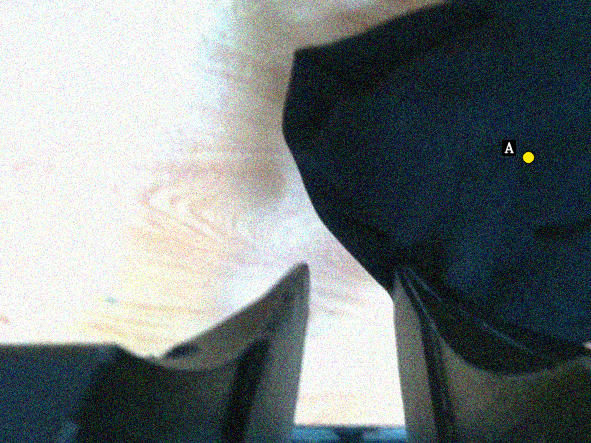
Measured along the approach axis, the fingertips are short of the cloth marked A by 2.1 inches.
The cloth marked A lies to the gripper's right.
